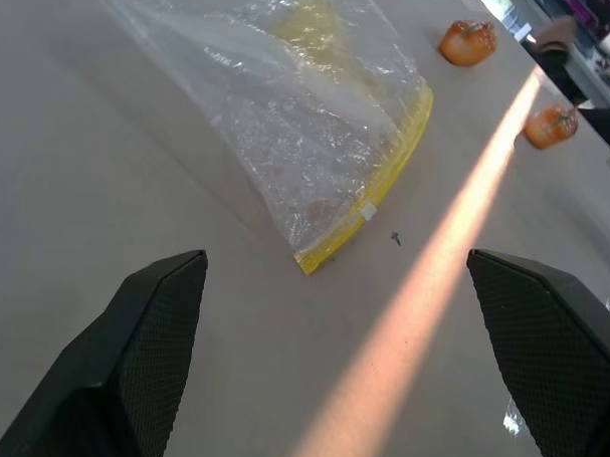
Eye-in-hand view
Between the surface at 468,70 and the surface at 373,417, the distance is 463 mm.
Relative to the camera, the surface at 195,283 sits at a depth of 94 mm.
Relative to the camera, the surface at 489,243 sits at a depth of 306 mm.
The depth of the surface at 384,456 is 168 mm.
